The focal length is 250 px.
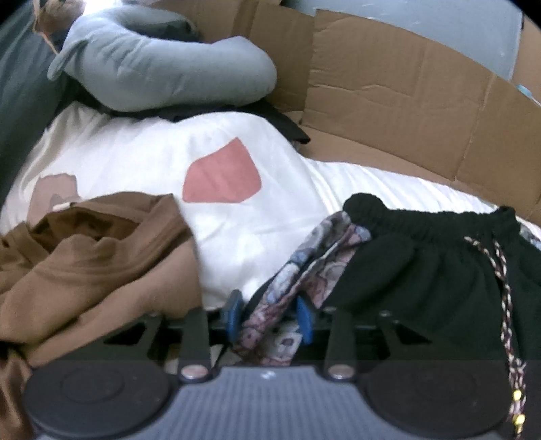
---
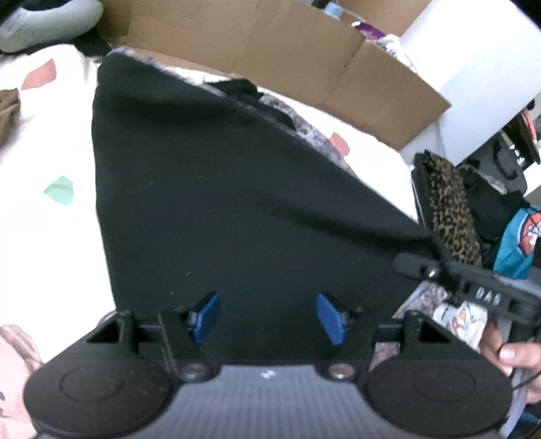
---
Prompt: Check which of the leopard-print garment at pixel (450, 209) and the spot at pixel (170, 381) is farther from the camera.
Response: leopard-print garment at pixel (450, 209)

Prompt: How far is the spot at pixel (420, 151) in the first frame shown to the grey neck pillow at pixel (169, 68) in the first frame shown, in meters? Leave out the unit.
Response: 0.385

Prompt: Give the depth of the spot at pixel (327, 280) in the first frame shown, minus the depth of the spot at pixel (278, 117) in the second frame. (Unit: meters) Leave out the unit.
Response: -0.212

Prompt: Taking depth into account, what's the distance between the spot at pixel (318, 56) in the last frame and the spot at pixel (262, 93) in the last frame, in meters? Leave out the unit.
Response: 0.150

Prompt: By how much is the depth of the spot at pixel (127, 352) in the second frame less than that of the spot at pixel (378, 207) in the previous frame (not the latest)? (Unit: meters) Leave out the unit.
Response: 0.124

